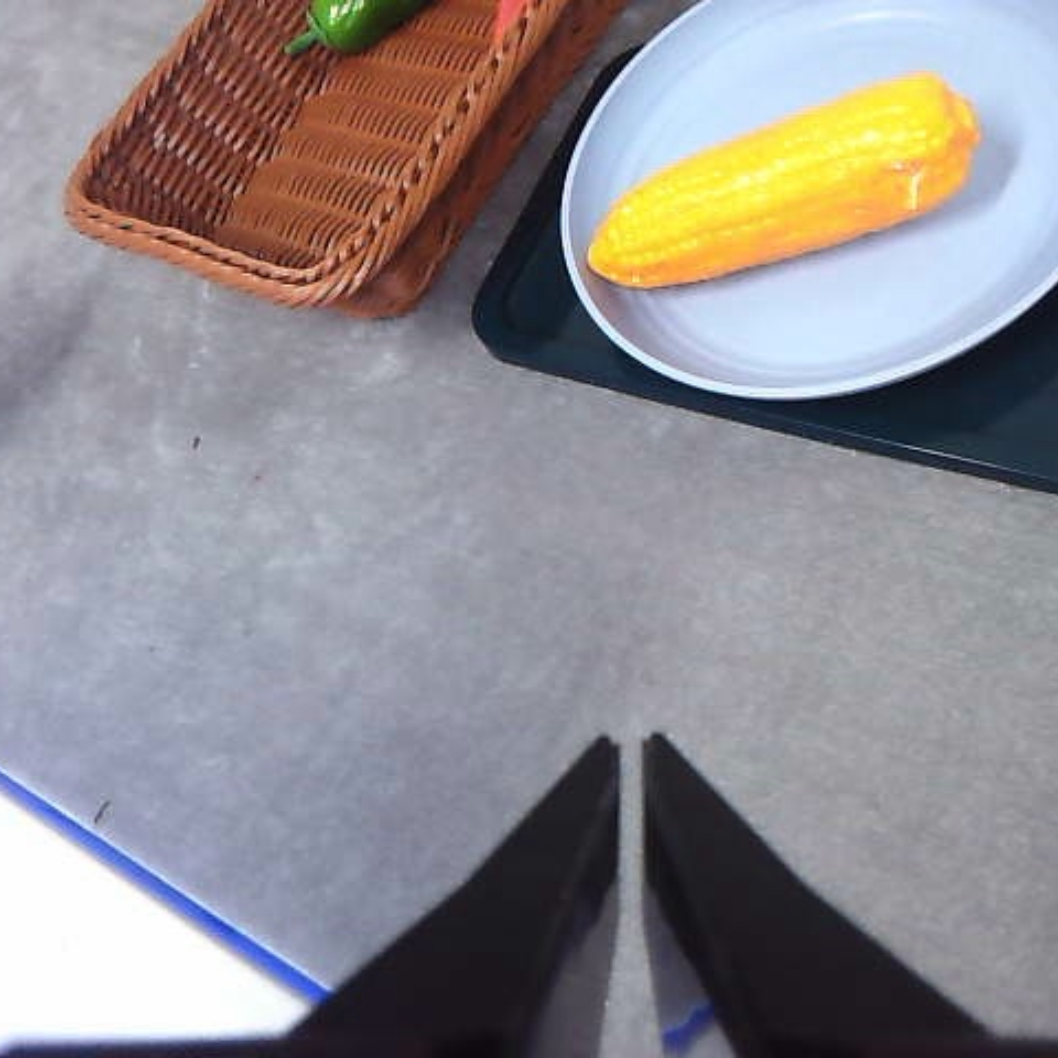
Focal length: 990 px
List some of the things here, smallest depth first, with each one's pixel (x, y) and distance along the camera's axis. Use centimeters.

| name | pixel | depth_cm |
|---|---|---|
| yellow corn cob | [889, 153] | 31.4 |
| brown wicker basket | [322, 177] | 49.5 |

